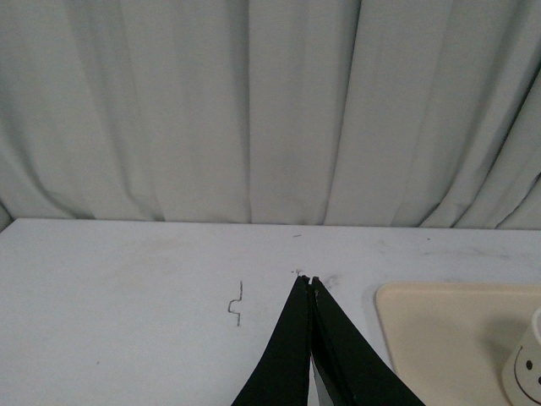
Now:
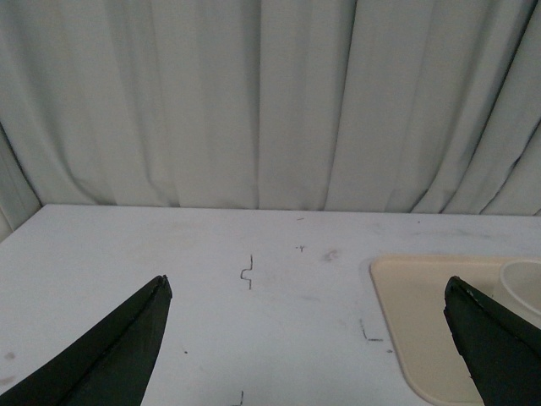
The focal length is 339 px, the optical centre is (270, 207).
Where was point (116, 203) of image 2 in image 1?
[94, 217]
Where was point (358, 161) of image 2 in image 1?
[362, 173]
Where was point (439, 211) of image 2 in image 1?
[451, 225]
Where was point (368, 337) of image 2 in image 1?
hidden
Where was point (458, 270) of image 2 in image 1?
[473, 301]
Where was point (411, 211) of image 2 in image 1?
[420, 225]
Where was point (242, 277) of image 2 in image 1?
[229, 310]
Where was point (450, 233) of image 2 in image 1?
[464, 253]
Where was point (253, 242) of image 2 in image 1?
[243, 264]
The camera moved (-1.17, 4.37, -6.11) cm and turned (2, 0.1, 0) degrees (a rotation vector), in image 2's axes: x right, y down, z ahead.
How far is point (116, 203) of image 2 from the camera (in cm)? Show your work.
In image 1: (94, 217)
Lens distortion: small
Corrected for the turn = (94, 217) rotated by (-2, -0.1, 0) degrees = (93, 229)
Shift in y = 229 - 203 = 26 px
Pixels from centre = 229 - 207 = 22 px
Depth = (focal length · move down - pixels from centre · move ahead) / shift = (339 · 4.37 - 22 · (-6.11)) / 26 = (1481.43 - (-134.42)) / 26 = 1615.85 / 26 = 62.1 cm
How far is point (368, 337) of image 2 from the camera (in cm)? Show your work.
In image 1: hidden, so can't triangulate
Estimated depth ≈ 38.5 cm
